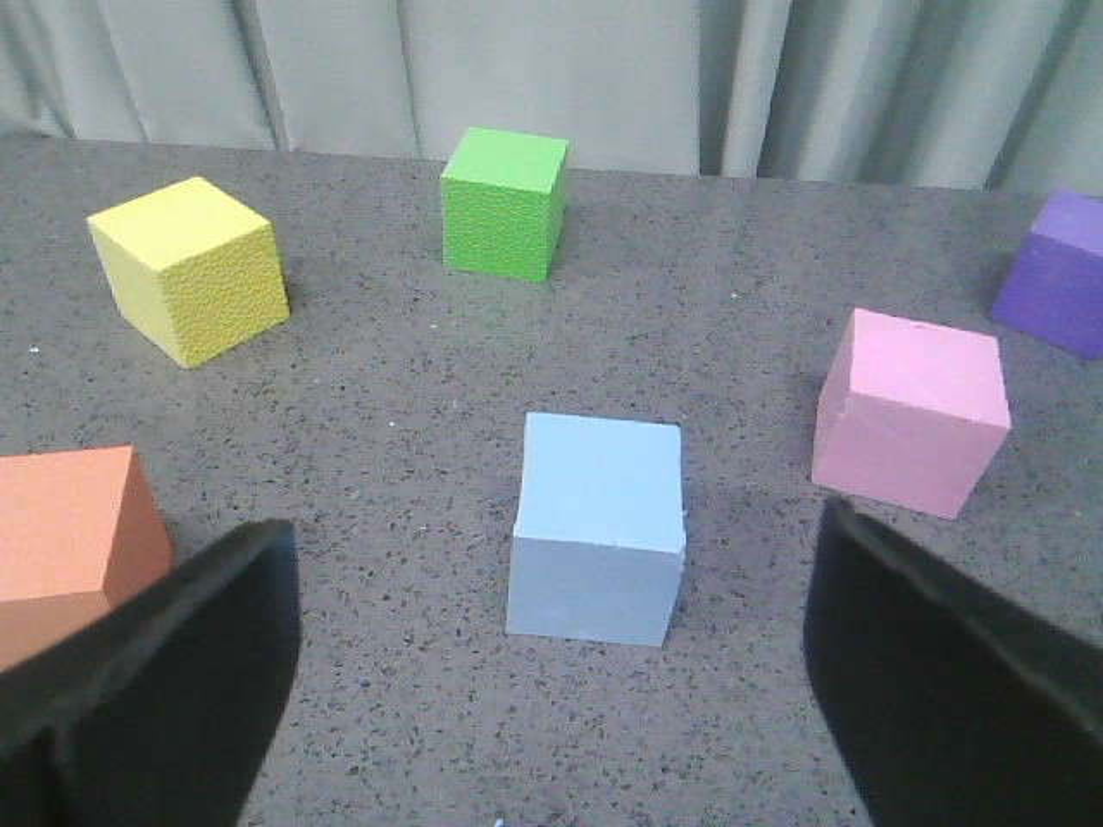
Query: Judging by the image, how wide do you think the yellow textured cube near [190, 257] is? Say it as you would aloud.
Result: eighty-nine millimetres
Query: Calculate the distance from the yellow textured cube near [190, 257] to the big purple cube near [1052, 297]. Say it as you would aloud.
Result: four hundred forty millimetres
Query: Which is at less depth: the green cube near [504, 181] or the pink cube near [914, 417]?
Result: the pink cube
